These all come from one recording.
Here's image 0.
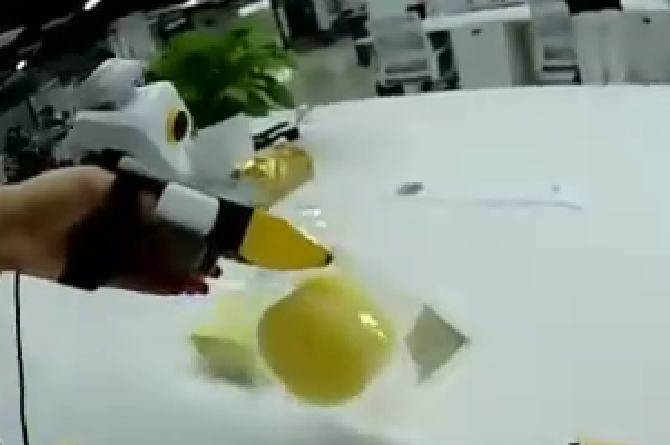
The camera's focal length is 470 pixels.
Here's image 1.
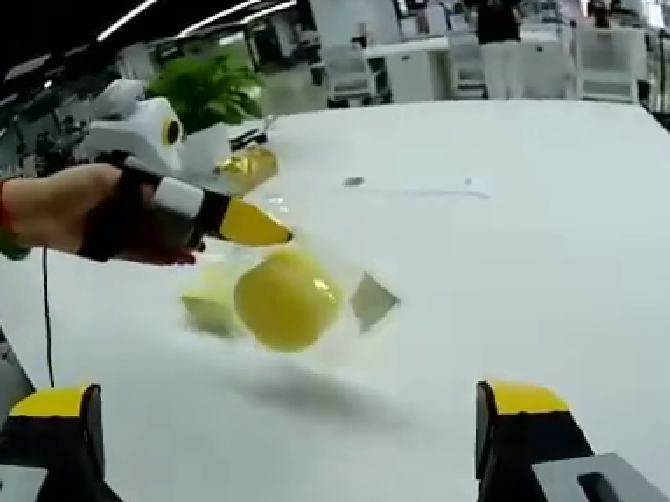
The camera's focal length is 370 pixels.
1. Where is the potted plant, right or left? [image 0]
left
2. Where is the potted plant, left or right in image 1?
left
